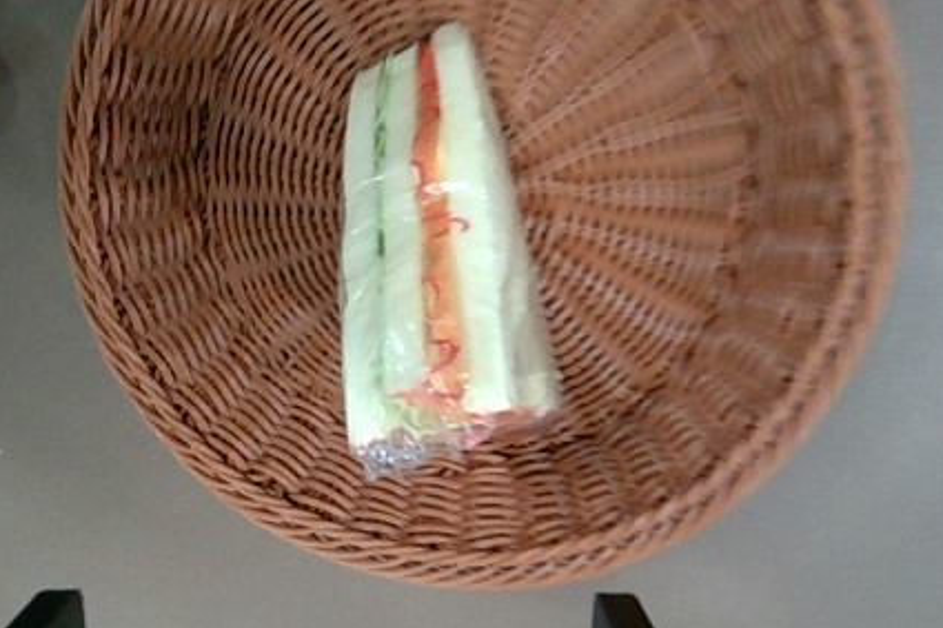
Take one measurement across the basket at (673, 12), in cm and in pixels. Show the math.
Actual size: about 29.2 cm
Opposite edges: (61, 186), (901, 186)
Size in pixels = 901 - 61 = 840 px
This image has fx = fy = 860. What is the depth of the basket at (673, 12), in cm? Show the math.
Depth = focal length * actual size / size in pixels = 860 * 29.2 / 840 = 29.9 cm
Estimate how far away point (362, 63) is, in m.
0.334
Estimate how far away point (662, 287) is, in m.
0.334
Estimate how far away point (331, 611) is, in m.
0.411
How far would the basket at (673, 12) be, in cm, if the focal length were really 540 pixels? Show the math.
Depth = focal length * actual size / size in pixels = 540 * 29.2 / 840 = 18.8 cm
